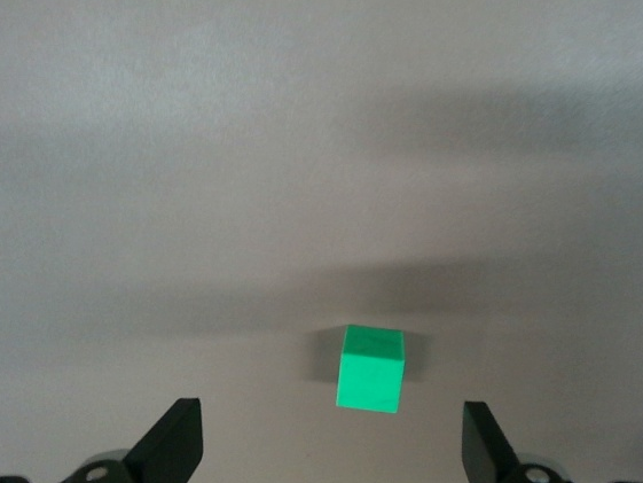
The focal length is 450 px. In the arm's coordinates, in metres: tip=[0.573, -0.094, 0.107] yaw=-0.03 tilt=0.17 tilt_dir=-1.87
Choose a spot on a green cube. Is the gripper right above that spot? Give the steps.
Green cube: at (371, 369)
Spot straight below the gripper: (348, 341)
Offset right in the image: about 0.012 m
Offset up in the image: about -0.012 m
Image right, in the arm's axes = (cos(yaw), sin(yaw)) = (cos(-0.03), sin(-0.03)) = (1.000, -0.030)
Image up, in the arm's axes = (-sin(yaw), cos(yaw)) = (0.030, 1.000)
Move = offset right * image right + offset up * image up = 0.012 * (1.000, -0.030) + (-0.012) * (0.030, 1.000) = (0.012, -0.012) m
New position = tip + move = (0.573, -0.094) + (0.012, -0.012) = (0.585, -0.106) m
Distance to move = sqrt(0.012^2 + (-0.012)^2) = 0.017 m
Lined up (within 0.02 m)? 0.017 < 0.02, so yes
